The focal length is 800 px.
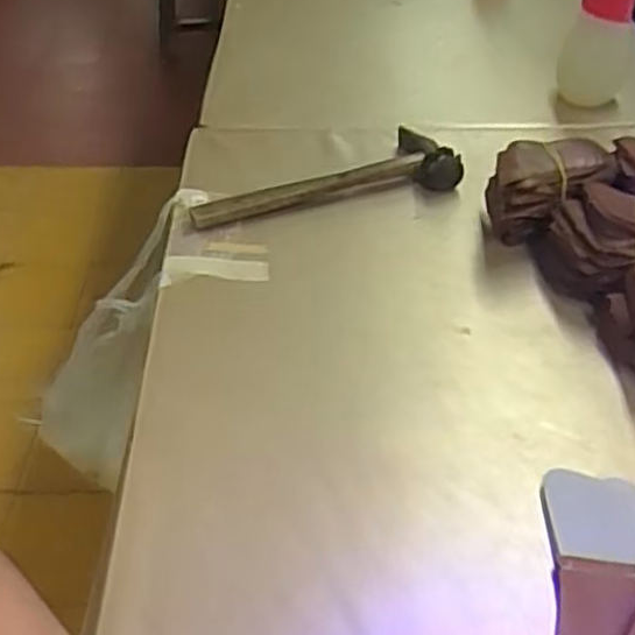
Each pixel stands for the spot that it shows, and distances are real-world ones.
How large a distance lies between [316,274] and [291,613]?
283mm

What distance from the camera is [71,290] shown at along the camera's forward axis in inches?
64.33

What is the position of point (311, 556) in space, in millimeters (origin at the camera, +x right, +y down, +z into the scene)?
(-3, 140, 471)

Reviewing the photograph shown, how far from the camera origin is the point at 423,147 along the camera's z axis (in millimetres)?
730

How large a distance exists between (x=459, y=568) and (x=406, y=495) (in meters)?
0.06

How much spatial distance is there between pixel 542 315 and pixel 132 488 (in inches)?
12.71

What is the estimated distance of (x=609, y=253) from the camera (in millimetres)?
572

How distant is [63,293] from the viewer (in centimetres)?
161.8

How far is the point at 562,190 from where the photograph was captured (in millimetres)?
622

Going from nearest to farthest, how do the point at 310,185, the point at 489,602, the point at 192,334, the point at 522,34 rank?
the point at 489,602 → the point at 192,334 → the point at 310,185 → the point at 522,34

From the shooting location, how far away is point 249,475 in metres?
0.52

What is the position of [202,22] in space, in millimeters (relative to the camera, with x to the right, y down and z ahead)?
(-361, -923, 2463)

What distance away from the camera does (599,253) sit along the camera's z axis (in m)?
0.58

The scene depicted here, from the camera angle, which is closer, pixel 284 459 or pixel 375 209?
pixel 284 459

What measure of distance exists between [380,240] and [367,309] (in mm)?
80

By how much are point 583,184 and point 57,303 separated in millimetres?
1224

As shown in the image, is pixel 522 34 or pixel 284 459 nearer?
pixel 284 459

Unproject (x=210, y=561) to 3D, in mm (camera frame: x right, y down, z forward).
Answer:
(-64, 144, 476)

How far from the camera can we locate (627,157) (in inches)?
25.10

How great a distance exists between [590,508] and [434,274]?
0.758ft

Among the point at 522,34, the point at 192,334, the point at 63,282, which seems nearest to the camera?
the point at 192,334

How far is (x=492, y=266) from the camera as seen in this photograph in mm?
658

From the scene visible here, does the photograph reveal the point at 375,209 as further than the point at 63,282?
No
